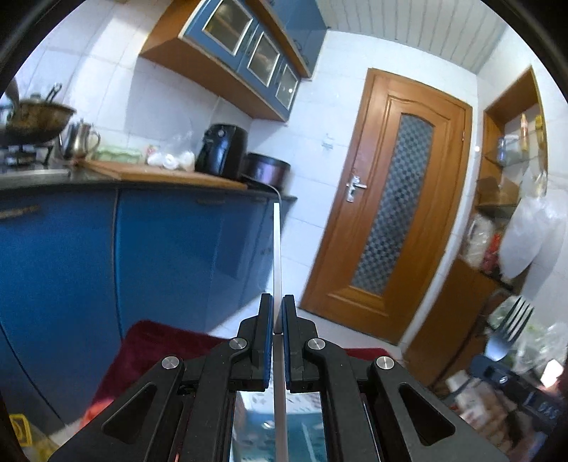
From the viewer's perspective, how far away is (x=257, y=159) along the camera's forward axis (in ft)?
4.242

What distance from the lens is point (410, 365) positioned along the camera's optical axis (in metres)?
1.090

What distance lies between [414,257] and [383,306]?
41.7 cm

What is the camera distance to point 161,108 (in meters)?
0.827

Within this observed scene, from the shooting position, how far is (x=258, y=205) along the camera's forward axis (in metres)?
1.107

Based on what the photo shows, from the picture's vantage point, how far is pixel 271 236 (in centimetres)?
142.9

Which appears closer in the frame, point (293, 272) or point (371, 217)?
point (371, 217)

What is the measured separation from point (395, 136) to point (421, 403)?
1.565 metres

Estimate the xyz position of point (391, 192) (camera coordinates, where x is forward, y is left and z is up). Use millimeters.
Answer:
(1283, -733, 336)

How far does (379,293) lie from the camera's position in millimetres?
1415

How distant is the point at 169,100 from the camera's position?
0.842 m

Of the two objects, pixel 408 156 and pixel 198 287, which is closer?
pixel 198 287

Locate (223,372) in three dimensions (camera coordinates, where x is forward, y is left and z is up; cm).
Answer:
(6.3, 1.9, -4.4)

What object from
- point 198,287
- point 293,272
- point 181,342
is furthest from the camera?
point 293,272

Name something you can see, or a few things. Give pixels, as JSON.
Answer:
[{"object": "light blue utensil box", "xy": [302, 434]}, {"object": "pale chopstick", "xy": [277, 256]}]

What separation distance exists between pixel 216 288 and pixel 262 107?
44.35 inches

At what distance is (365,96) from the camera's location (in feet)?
3.964

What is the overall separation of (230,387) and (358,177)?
1.460 meters
